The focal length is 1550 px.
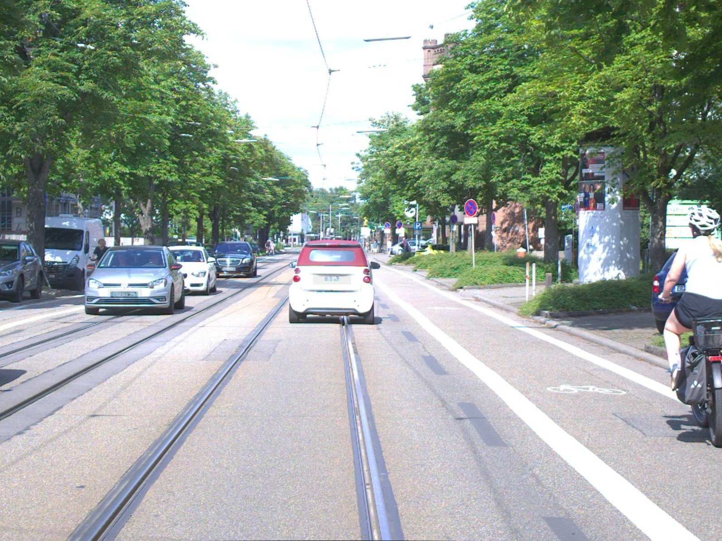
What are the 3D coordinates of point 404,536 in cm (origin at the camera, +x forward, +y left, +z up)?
(793, -22, -135)

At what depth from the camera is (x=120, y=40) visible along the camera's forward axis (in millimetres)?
43758

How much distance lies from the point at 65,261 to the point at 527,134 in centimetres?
1569

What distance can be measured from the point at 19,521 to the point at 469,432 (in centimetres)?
517

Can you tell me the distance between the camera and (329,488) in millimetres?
9514

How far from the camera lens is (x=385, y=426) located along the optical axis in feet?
41.9

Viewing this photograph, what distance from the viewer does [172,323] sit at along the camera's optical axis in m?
27.6

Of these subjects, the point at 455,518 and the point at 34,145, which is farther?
the point at 34,145

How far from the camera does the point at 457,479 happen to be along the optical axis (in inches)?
393

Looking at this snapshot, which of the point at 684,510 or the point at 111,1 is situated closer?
the point at 684,510

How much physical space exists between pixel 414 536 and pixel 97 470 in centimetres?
286

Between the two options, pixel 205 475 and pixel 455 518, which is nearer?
pixel 455 518

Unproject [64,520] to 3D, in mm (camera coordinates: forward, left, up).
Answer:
(8266, 1589, -1335)

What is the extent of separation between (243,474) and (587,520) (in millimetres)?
2398

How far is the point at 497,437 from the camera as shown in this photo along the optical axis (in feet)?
40.1

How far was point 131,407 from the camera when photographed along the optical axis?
45.4 feet

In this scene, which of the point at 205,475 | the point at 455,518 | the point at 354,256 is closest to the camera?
the point at 455,518

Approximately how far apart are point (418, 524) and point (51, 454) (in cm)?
350

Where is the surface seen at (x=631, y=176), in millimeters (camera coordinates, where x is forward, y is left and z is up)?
(38666, -6732, 2333)

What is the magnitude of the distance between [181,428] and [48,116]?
30.5m

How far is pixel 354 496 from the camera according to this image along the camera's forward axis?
30.2 ft

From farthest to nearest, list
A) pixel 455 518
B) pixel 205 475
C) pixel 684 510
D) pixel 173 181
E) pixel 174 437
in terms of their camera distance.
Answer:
pixel 173 181
pixel 174 437
pixel 205 475
pixel 684 510
pixel 455 518

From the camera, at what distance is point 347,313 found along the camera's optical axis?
27539 mm
